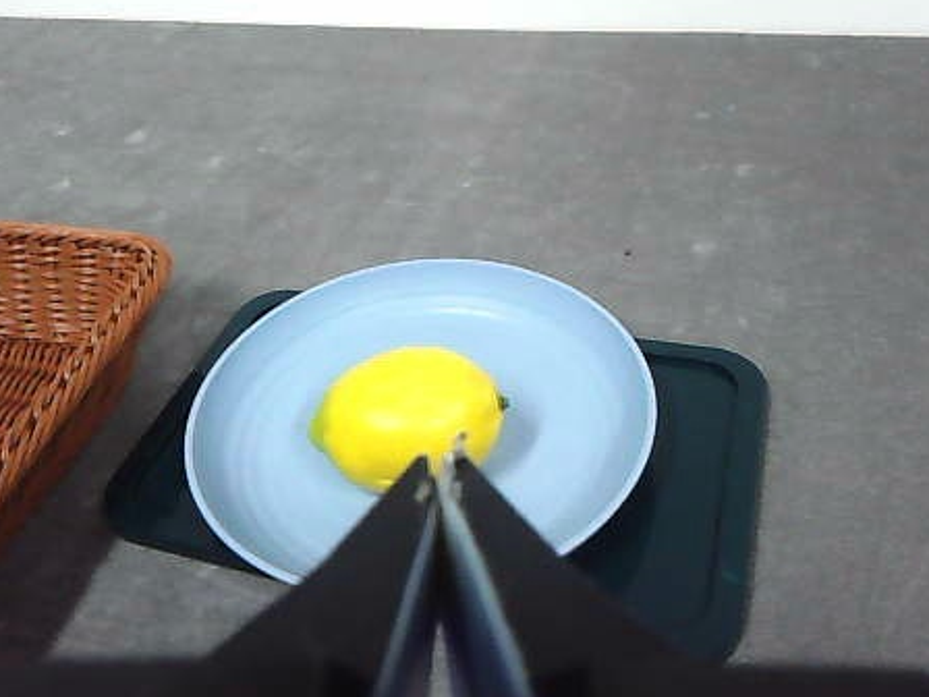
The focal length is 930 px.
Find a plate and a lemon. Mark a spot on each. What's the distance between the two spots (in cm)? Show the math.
Plate: at (589, 368), depth ~ 42.0 cm
Lemon: at (407, 411), depth ~ 35.7 cm
Offset in the image plane ~ 8.1 cm
Depth offset = 42.0 - 35.7 = 6.3 cm
Total distance = sqrt(offset in the image plane**2 + depth offset**2) = sqrt(8.1**2 + 6.3**2) = 10.3 cm
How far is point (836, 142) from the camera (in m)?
0.585
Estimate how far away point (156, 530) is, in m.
0.392
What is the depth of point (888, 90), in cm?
62.8
